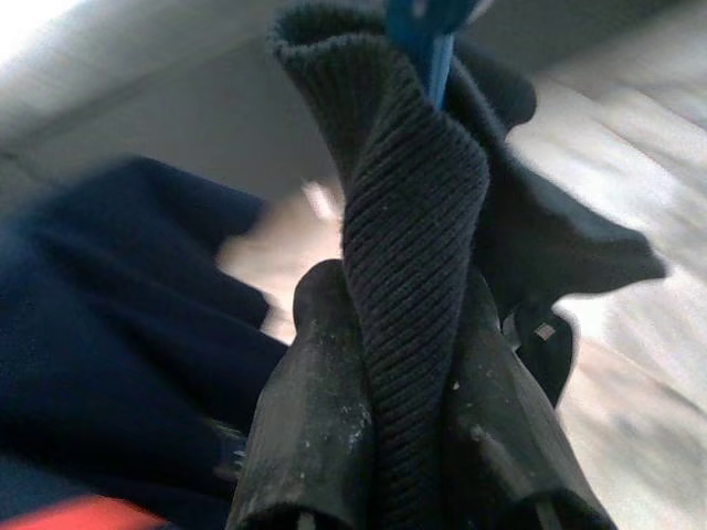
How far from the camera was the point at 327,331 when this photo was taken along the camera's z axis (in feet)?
0.211

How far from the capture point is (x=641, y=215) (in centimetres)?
83.6

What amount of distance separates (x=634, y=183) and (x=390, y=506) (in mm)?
988

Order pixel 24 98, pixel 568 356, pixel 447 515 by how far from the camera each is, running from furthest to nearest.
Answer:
pixel 24 98
pixel 568 356
pixel 447 515

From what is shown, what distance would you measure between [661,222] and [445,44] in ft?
3.069

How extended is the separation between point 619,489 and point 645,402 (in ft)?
0.451

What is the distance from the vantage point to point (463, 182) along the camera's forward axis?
0.060 meters

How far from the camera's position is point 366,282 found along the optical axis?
6.1cm

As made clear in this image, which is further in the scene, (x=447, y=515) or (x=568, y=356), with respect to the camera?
(x=568, y=356)

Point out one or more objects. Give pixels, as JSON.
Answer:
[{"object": "blue hanger", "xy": [425, 33]}]

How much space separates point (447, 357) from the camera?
0.198ft

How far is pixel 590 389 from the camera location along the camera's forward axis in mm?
710

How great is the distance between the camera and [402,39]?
0.061 metres

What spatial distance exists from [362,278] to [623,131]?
1070 mm

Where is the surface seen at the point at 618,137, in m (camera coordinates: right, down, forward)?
(0.541, -0.266, 0.931)

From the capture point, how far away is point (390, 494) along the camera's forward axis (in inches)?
2.27

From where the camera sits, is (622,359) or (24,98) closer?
(24,98)

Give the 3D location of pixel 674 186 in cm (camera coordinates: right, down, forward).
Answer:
(59.7, -15.0, 84.5)
